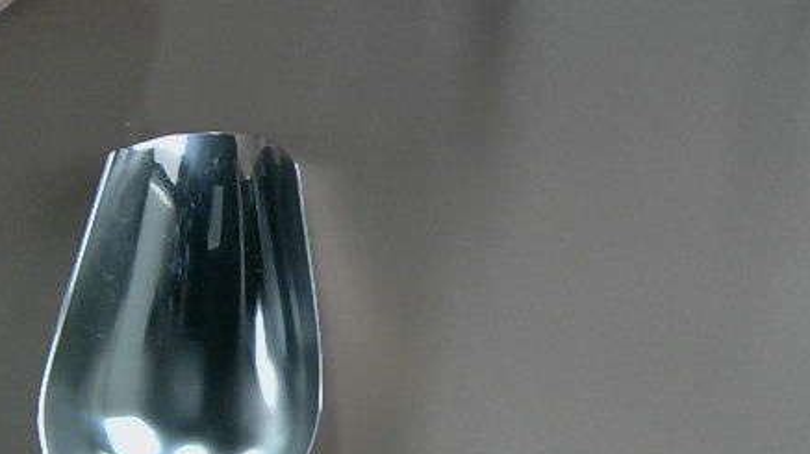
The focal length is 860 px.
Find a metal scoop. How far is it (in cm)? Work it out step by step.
Location: (182, 373)
Opposite edges: (41, 436), (314, 436)
Span in the image = 314 − 41 = 273 px
Real span ≈ 9.0 cm
Distance from the camera = focal length × real span ÷ span in the image = 860 × 9.0 ÷ 273 = 28.4 cm
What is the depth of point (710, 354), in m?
0.31
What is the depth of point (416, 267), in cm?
31.7
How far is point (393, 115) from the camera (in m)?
0.32
